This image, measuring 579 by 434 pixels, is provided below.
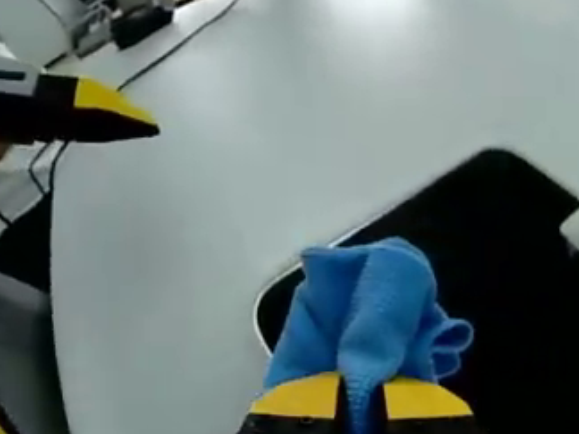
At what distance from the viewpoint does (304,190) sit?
7.93 inches

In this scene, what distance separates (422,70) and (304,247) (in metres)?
0.170

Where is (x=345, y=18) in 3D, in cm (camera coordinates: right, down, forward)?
(5.2, -20.3, 34.6)

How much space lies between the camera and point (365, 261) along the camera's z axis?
0.411 ft

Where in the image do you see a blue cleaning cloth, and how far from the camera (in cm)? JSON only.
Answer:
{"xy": [367, 317], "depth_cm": 11.2}

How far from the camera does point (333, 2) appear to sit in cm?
39.0

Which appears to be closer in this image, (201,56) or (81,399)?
(81,399)

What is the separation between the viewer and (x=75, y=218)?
240mm

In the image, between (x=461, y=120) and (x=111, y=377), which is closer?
(x=111, y=377)

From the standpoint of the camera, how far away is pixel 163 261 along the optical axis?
19.4 cm

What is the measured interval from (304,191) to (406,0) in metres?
0.300

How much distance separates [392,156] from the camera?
0.665 feet

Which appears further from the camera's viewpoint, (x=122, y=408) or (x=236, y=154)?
(x=236, y=154)

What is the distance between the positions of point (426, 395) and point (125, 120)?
0.171m

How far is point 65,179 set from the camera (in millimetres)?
280

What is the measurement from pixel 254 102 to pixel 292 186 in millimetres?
99

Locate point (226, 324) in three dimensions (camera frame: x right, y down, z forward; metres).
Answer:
(-0.029, 0.047, 0.162)

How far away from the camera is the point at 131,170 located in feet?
0.845
